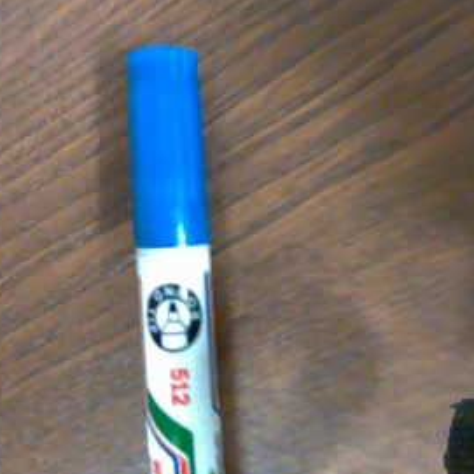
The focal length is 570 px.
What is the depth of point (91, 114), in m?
0.129
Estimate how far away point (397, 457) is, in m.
0.117
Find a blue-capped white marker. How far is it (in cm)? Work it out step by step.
Pixel: (165, 107)
Opposite edges: (141, 296), (210, 292)
Span in pixels = √((210 - 141)² + (296 - 292)²) = 69 px
Physical span ≈ 1.4 cm
Distance = focal length × physical span / span in pixels = 570 × 1.4 / 69 = 11.6 cm
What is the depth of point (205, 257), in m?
0.111
